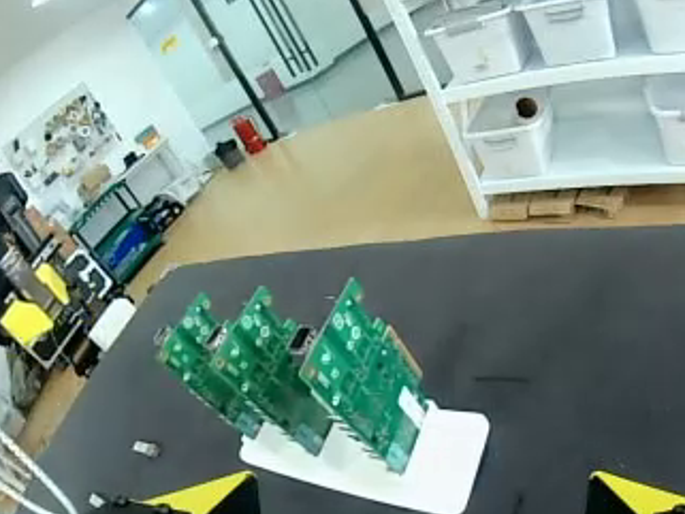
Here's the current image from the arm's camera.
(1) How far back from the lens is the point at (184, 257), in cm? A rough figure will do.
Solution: Roughly 318 cm.
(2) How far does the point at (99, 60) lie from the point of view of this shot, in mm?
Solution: The camera is 3699 mm from the point at (99, 60).
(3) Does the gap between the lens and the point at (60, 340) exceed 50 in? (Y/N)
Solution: Y
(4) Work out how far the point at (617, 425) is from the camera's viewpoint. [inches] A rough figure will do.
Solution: 9 in or so.
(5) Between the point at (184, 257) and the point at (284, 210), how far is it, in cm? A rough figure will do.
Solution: Roughly 91 cm.
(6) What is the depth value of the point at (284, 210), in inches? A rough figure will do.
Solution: That's 112 in.
